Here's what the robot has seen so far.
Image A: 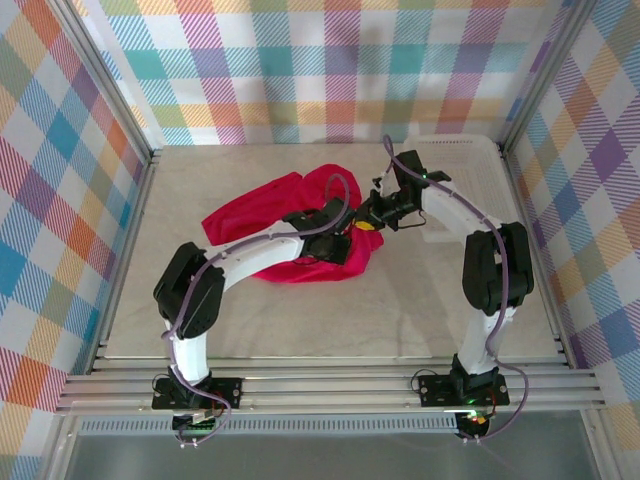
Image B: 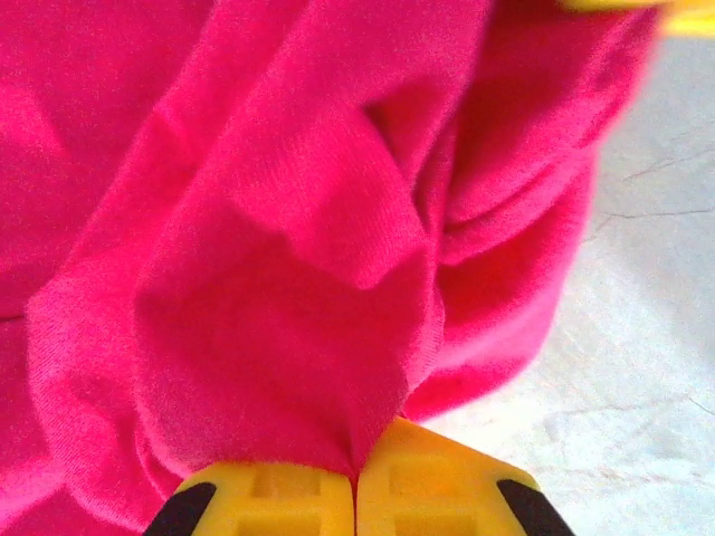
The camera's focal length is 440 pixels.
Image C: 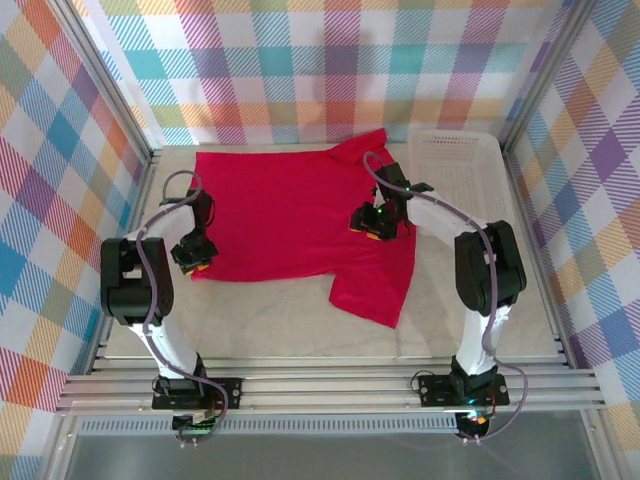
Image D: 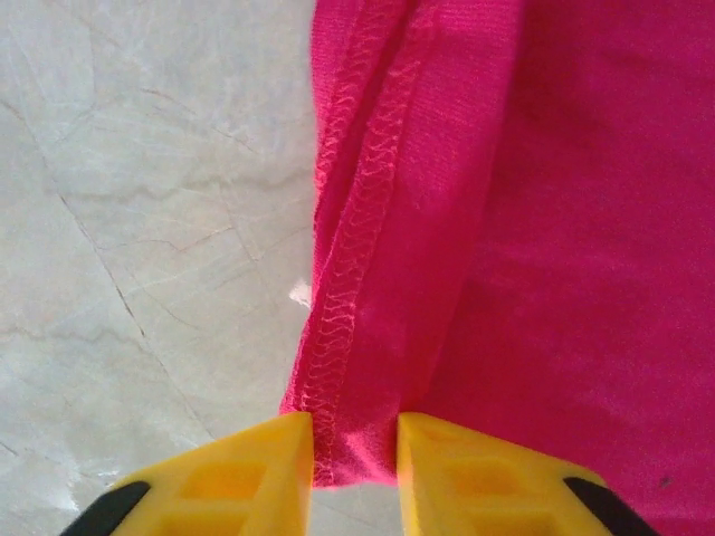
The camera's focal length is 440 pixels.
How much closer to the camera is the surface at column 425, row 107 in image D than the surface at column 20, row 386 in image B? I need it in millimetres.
62 mm.
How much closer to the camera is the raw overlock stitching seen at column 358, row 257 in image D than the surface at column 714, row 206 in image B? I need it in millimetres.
107 mm.
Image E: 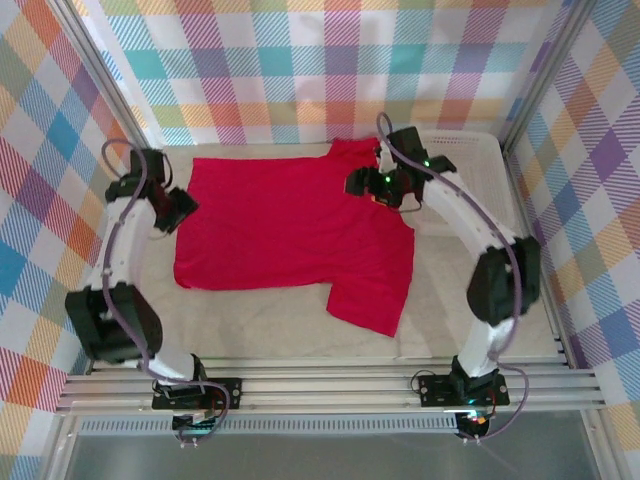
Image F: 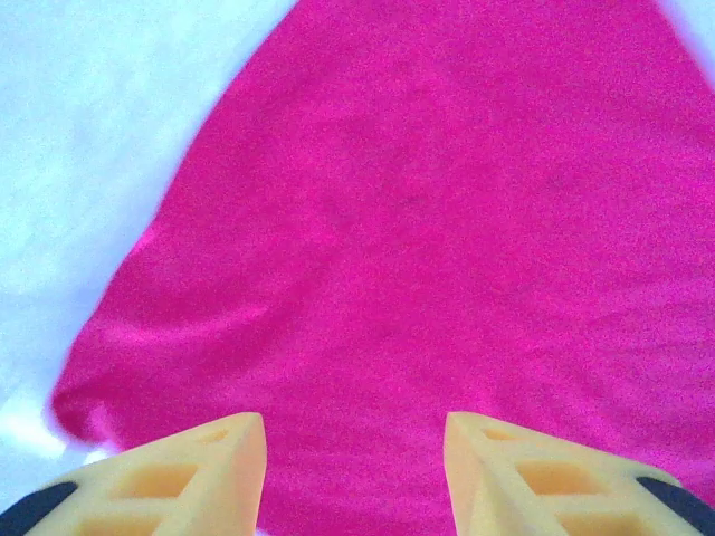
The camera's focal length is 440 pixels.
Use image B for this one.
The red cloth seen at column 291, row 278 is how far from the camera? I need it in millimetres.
94 mm.
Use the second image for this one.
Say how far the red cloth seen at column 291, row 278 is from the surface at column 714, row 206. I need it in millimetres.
198 mm.
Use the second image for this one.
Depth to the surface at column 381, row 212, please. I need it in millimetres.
96 mm.
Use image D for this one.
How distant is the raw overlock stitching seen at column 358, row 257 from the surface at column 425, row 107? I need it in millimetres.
30 mm.
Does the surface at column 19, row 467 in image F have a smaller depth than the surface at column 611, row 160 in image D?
No.
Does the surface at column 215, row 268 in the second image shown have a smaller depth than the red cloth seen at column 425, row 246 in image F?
Yes.
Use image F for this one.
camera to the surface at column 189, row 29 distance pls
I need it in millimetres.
230 mm.
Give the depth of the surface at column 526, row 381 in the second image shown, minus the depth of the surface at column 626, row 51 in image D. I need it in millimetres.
98 mm.
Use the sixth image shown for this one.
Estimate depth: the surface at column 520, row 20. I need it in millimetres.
288 mm.
